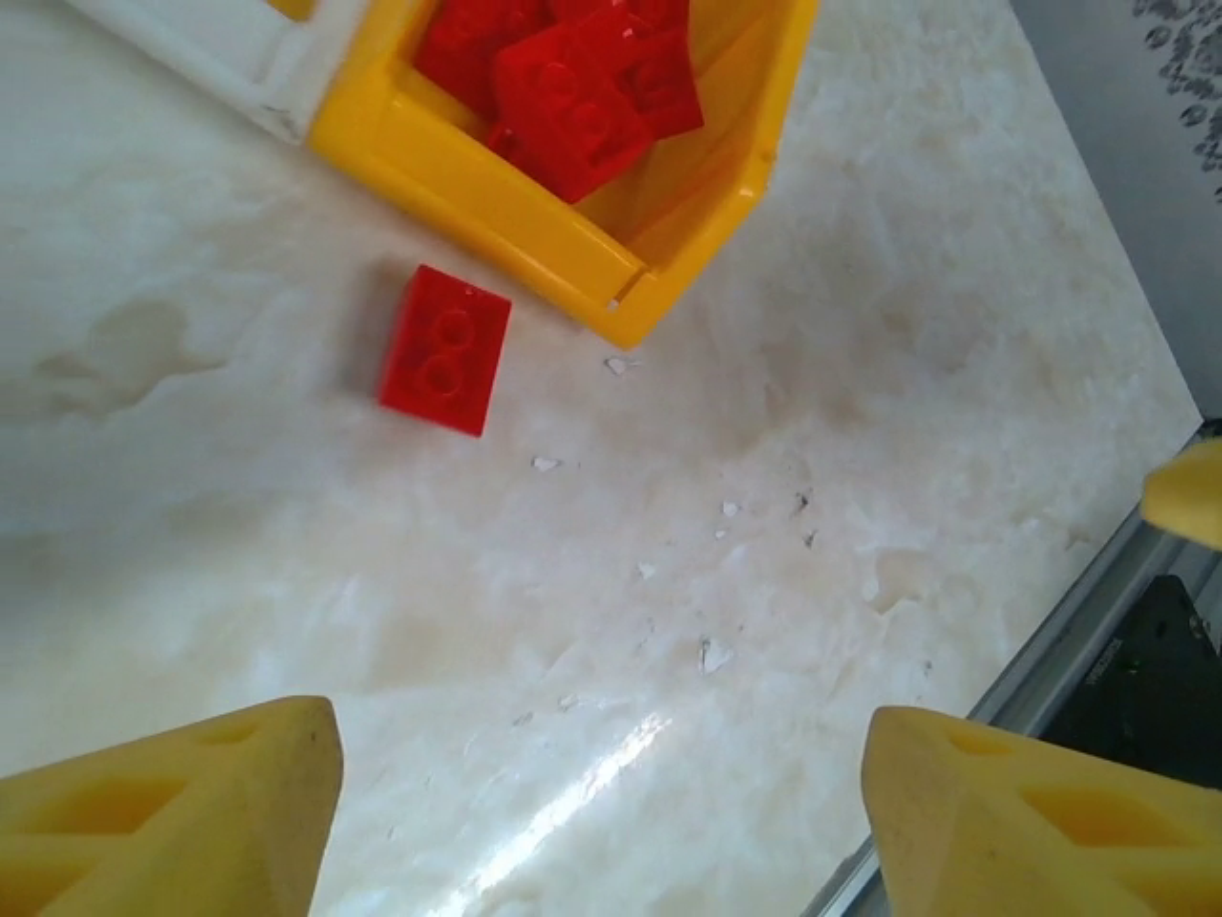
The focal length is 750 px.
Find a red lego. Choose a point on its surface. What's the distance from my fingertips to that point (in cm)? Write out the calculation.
Where the fingertips would meet: at (604, 739), depth ≈ 9.4 cm
Red lego: at (440, 373), depth ≈ 23.1 cm
Ahead = object depth - fingertip depth = 23.1 - 9.4 = 13.7 cm
Right of the fingertips ≈ -4.9 cm
Down from the fingertips ≈ -6.2 cm
Straight-line distance = √(ahead² + right² + down²) = √(13.7² + (-4.9)² + (-6.2)²) = 15.8 cm
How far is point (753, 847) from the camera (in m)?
0.275
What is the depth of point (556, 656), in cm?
25.2
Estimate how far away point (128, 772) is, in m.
0.071
